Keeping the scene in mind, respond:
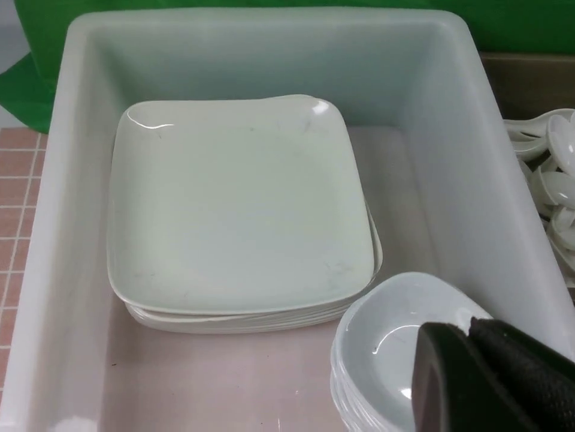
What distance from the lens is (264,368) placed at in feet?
1.668

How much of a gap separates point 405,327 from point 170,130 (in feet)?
1.012

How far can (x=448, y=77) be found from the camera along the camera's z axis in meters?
0.564

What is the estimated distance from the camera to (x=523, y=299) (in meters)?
0.438

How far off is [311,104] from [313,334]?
9.50 inches

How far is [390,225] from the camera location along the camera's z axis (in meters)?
0.608

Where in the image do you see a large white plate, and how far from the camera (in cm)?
[238,204], 53.6 cm

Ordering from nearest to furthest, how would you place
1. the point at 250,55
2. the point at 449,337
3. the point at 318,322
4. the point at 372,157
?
the point at 449,337 → the point at 318,322 → the point at 250,55 → the point at 372,157

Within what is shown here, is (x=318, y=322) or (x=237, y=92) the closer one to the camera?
(x=318, y=322)

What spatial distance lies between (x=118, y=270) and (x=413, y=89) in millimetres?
384

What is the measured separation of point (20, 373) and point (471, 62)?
0.480 metres

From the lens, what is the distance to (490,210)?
0.486 metres

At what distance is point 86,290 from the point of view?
462mm

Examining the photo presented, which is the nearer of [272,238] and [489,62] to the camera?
[272,238]

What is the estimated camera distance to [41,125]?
2.165ft

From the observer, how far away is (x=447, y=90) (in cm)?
56.6

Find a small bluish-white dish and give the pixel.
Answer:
(381, 335)

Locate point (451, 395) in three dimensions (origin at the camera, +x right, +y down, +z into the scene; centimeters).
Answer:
(2.7, 3.0, 9.2)

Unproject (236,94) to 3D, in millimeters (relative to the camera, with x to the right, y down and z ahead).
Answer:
(-58, -140, 622)
